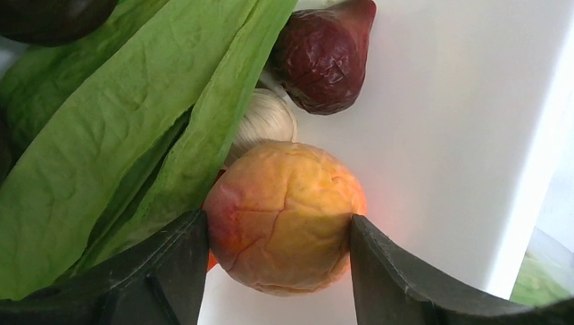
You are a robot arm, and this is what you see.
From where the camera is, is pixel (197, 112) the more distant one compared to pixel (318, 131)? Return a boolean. false
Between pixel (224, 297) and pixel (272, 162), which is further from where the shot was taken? pixel (224, 297)
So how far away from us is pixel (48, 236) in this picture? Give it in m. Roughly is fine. 0.14
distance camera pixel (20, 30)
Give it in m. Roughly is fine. 0.11
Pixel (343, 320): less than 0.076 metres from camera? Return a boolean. false
